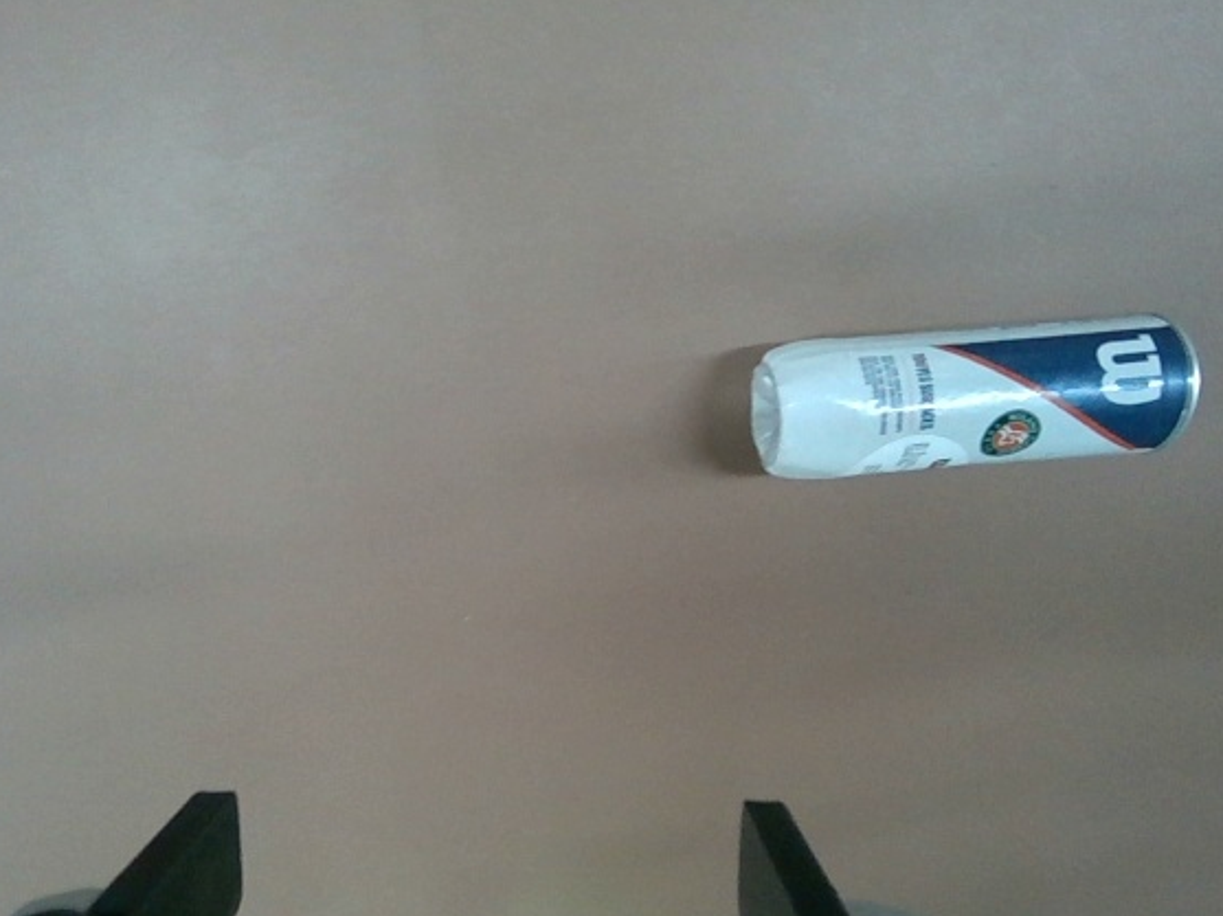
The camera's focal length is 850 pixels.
[request] Tell me how wide the blue-and-white Wilson can is. In centimeters, please.
[reply] 6.9 centimeters
[request] I'm curious how long the blue-and-white Wilson can is. In centimeters, please.
[reply] 22.2 centimeters
[request] Depth of the blue-and-white Wilson can from the viewer, in centimeters?
[reply] 42.8 centimeters
